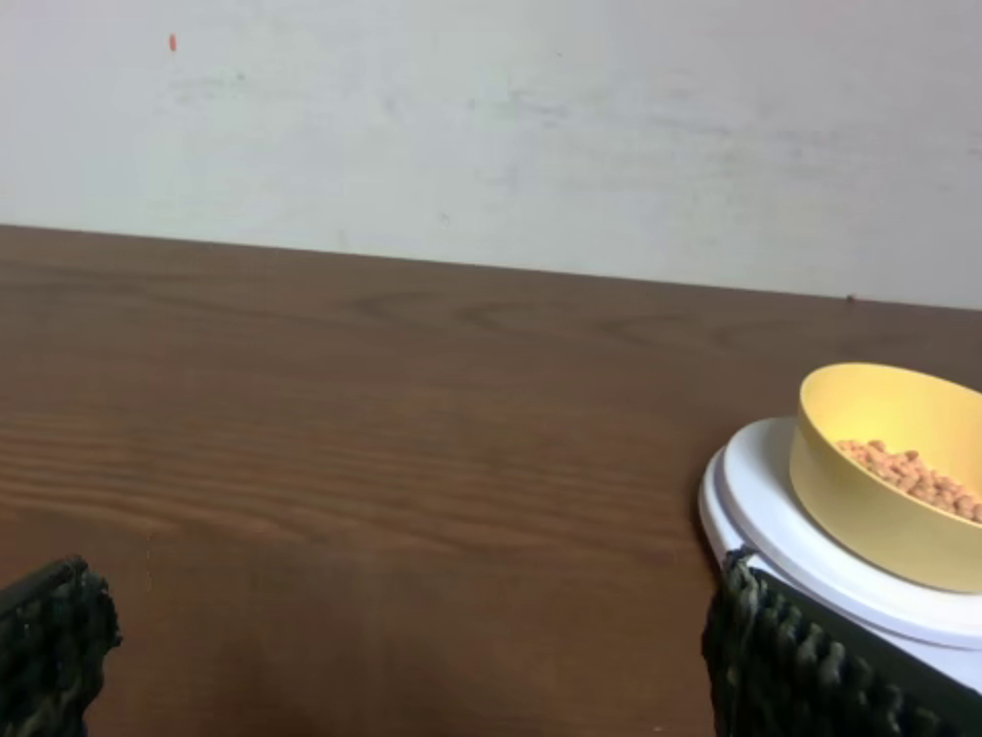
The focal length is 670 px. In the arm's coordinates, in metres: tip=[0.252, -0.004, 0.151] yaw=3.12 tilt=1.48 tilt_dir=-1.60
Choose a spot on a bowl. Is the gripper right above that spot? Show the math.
Bowl: at (978, 441)
Spot straight below the gripper: below the image
Gap right in the image ≈ 0.281 m
Gap up in the image ≈ 0.191 m
Image right, in the arm's axes = (cos(yaw), sin(yaw)) = (cos(3.12), sin(3.12)) = (-1.000, 0.022)
Image up, in the arm's axes = (-sin(yaw), cos(yaw)) = (-0.022, -1.000)
Move = gap right × image right + gap up × image up = 0.281 × (-1.000, 0.022) + 0.191 × (-0.022, -1.000) = (-0.285, -0.185) m
New position = tip + move = (0.252, -0.004) + (-0.285, -0.185) = (-0.033, -0.189) m
Length of the move = √((-0.285)² + (-0.185)²) = 0.340 m
Lined up (within 0.02 m)? 0.340 ≥ 0.02, so no
